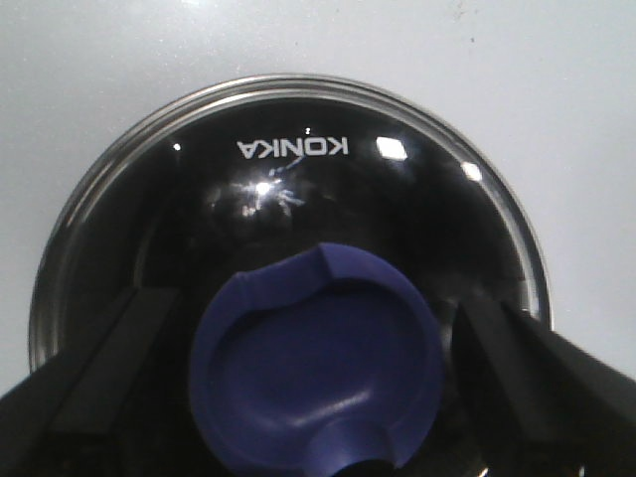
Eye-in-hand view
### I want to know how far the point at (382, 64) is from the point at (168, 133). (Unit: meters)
~0.141 meters

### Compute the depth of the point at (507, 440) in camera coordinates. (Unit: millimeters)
~80 millimeters

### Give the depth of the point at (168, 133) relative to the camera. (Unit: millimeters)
~160 millimeters

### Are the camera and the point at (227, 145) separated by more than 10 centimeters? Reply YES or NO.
YES

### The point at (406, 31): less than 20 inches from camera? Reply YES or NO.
YES

